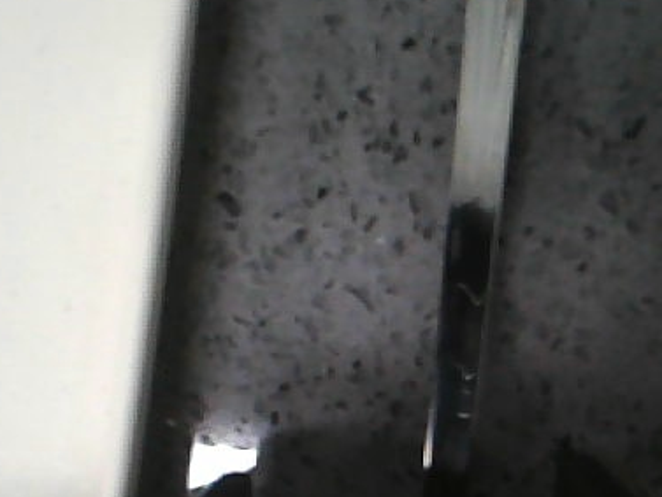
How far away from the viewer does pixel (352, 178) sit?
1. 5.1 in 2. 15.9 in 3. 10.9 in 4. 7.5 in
1
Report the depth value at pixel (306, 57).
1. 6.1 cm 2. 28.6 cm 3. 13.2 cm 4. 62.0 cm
3
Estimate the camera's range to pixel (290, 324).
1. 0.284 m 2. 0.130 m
2
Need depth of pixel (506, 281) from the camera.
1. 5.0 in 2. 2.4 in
1
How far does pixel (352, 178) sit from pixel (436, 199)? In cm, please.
1.3 cm
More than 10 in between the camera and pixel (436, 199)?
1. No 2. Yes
1
